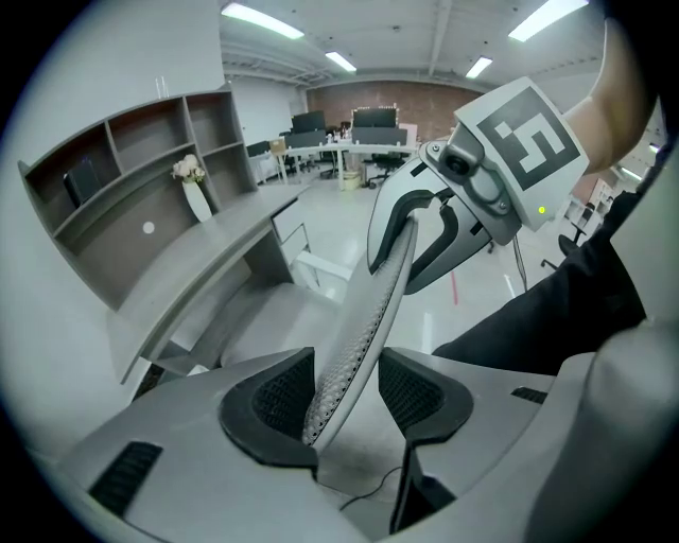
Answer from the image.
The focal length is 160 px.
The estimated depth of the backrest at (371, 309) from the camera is 4.2 inches.
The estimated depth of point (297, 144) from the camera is 90.9 inches.
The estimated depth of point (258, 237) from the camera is 22.0 inches.
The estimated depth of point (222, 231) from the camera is 19.1 inches.
